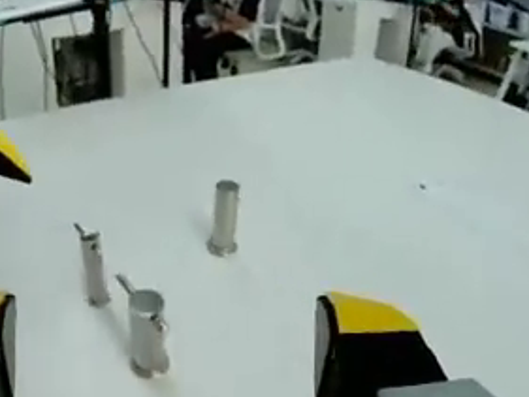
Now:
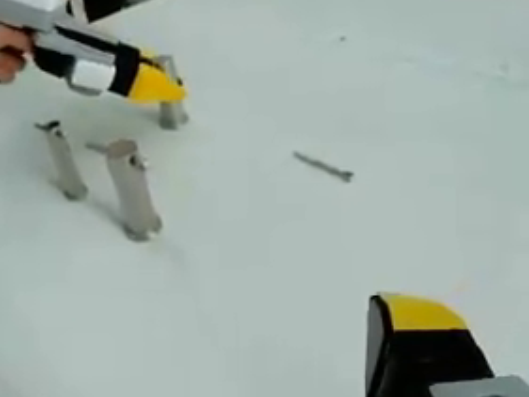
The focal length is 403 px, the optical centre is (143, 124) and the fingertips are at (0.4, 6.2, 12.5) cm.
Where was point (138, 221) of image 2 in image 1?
[146, 360]
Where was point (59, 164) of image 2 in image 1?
[88, 273]
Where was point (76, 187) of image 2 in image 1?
[100, 295]
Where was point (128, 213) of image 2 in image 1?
[138, 352]
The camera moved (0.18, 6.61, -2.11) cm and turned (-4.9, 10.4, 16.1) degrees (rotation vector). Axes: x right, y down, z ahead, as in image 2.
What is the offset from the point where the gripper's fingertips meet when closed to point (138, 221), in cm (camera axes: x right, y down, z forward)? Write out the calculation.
Match in image 1: (146, 360)
Lens distortion: too large to triangulate
Depth by eye ≈ 24.9 cm
Right of the camera = (x - centre x) · depth / focal length = (138 - 143) · 24.9 / 403 = -0.3 cm
Down from the camera = (y - centre y) · depth / focal length = (221 - 124) · 24.9 / 403 = 6.0 cm
Offset = (right, down, depth) - fingertips = (-0.3, 6.0, 24.9) - (0.4, 6.2, 12.5) = (-0.7, -0.2, 12.4) cm
Between the fingers? no
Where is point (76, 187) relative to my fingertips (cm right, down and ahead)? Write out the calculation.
Match in image 1: (100, 295)
Lens distortion: too large to triangulate
Depth by eye ≈ 30.2 cm
Right of the camera = (x - centre x) · depth / focal length = (76 - 143) · 30.2 / 403 = -5.0 cm
Down from the camera = (y - centre y) · depth / focal length = (187 - 124) · 30.2 / 403 = 4.7 cm
Offset = (right, down, depth) - fingertips = (-5.0, 4.7, 30.2) - (0.4, 6.2, 12.5) = (-5.4, -1.5, 17.7) cm
Between the fingers? no
